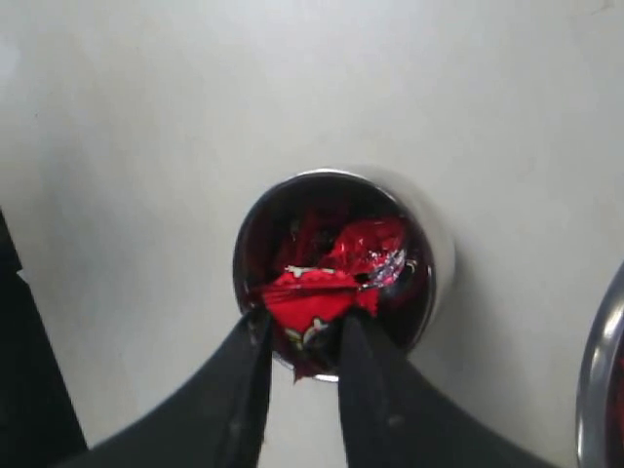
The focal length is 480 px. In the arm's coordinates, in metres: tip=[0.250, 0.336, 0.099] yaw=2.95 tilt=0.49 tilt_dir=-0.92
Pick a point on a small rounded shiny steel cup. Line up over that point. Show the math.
Small rounded shiny steel cup: pixel (382, 189)
Spot straight below the gripper: (308, 340)
Error right in the image ≈ 0.011 m
Error up in the image ≈ 0.039 m
Image right, in the arm's axes = (cos(yaw), sin(yaw)) = (cos(2.95), sin(2.95)) = (-0.982, 0.190)
Image up, in the arm's axes = (-sin(yaw), cos(yaw)) = (-0.190, -0.982)
Move = error right × image right + error up × image up = 0.011 × (-0.982, 0.190) + 0.039 × (-0.190, -0.982) = (-0.018, -0.036) m
New position = tip + move = (0.250, 0.336) + (-0.018, -0.036) = (0.232, 0.300) m
Distance to move = √((-0.018)² + (-0.036)²) = 0.040 m
Lined up before moving (within 0.02 m)? 0.040 ≥ 0.02, so no
